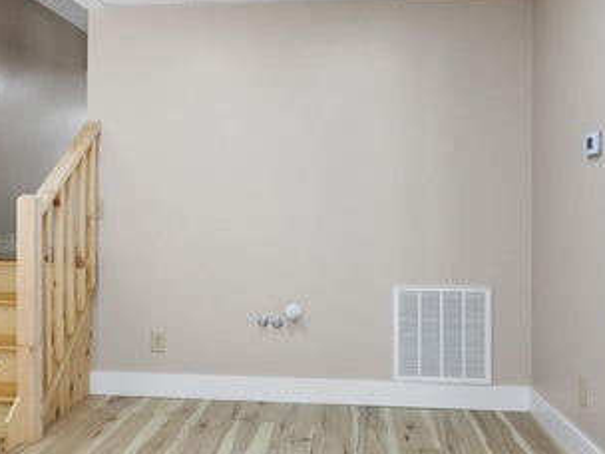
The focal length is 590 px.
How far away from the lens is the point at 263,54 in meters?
3.43

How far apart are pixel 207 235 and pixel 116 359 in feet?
3.05

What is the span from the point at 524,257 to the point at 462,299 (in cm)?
42

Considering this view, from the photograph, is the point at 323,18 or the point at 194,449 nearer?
the point at 194,449

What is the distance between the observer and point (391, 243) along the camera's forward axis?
343 centimetres

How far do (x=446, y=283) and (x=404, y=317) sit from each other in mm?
309

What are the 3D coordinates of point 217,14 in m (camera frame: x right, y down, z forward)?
(-0.51, -1.28, 3.45)

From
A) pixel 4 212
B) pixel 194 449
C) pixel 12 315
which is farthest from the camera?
pixel 4 212

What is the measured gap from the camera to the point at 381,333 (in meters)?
3.44

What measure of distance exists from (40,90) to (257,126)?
7.32 ft

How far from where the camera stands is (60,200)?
10.2 feet

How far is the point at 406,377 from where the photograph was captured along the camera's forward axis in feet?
11.2

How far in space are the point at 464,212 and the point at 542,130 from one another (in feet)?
1.98

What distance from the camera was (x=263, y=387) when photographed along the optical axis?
11.4 ft

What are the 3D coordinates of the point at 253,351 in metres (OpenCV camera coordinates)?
(-0.29, 0.73, 3.48)

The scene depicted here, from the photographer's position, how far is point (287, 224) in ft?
11.3

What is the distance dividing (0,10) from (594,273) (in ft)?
13.3

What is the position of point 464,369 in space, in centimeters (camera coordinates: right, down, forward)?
(91, 80, 340)

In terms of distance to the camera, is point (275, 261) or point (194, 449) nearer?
point (194, 449)

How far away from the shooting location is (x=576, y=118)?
267 centimetres

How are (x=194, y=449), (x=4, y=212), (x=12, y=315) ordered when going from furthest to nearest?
(x=4, y=212) → (x=12, y=315) → (x=194, y=449)

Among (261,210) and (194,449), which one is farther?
(261,210)

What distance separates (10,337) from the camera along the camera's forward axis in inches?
127
